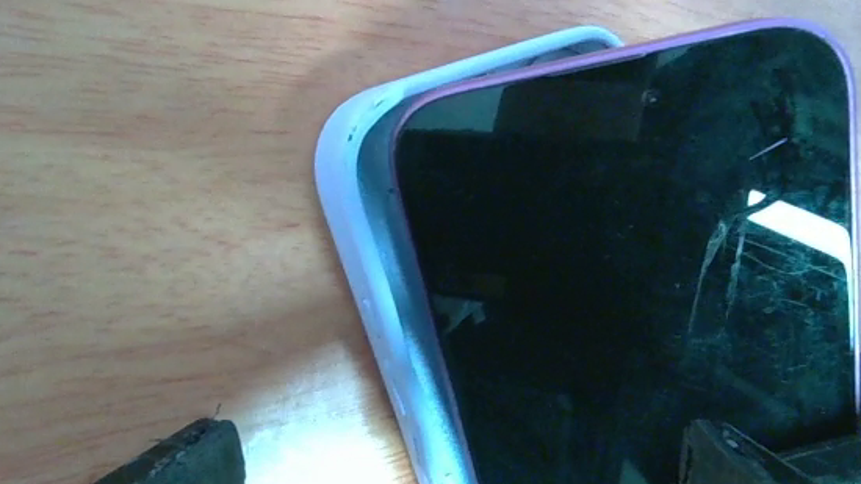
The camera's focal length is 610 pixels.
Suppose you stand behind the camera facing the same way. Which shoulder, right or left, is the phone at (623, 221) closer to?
right
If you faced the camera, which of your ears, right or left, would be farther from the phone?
right
